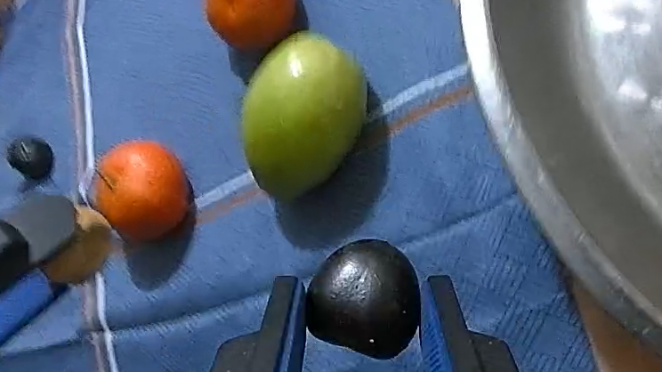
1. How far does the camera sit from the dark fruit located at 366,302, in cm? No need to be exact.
That's 12 centimeters.
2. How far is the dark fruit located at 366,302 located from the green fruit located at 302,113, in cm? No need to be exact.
It comes to 7 centimeters.
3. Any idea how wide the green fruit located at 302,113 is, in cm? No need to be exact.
Around 4 centimeters, I'd say.
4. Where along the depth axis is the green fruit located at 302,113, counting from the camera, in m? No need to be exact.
About 0.16 meters from the camera.
